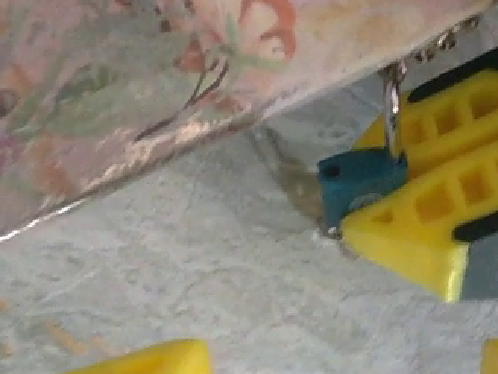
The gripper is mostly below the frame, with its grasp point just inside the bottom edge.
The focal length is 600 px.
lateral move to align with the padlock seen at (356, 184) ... Right by 3 millimeters.
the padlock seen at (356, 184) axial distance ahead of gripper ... 73 millimeters.
